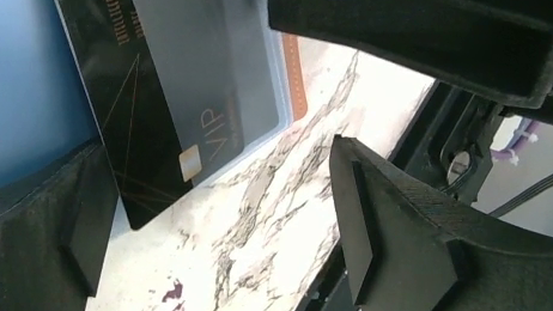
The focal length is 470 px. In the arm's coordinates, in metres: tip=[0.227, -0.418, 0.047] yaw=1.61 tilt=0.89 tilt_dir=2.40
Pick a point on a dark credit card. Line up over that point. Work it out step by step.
Dark credit card: at (155, 61)
Going straight down, the gripper lands at: (195, 133)
Offset right in the picture ~ -0.014 m
Offset up in the picture ~ 0.028 m
Picture right, in the arm's axes = (cos(yaw), sin(yaw)) = (cos(1.61), sin(1.61)) = (-0.039, 0.999)
Picture up, in the arm's axes = (-sin(yaw), cos(yaw)) = (-0.999, -0.039)
Move = offset right * picture right + offset up * picture up = -0.014 * (-0.039, 0.999) + 0.028 * (-0.999, -0.039) = (-0.027, -0.015) m
Goal = tip + move = (0.227, -0.418) + (-0.027, -0.015) = (0.200, -0.433) m
Length of the move = sqrt((-0.027)**2 + (-0.015)**2) = 0.031 m
Already lined up (within 0.02 m)? 0.031 >= 0.02, so no
